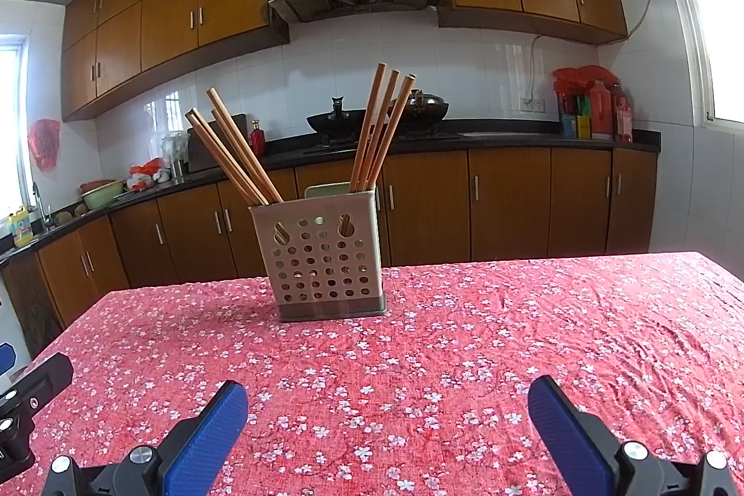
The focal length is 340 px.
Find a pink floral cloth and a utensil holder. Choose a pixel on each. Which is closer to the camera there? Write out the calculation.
Pink floral cloth: pixel (390, 493), depth: about 18.7 cm
Utensil holder: pixel (323, 273), depth: about 36.9 cm
Compare the depths: 18.7 < 36.9
Closer to the camera: pink floral cloth
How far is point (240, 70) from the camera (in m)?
1.626
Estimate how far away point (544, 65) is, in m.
1.661
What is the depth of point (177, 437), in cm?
7.1
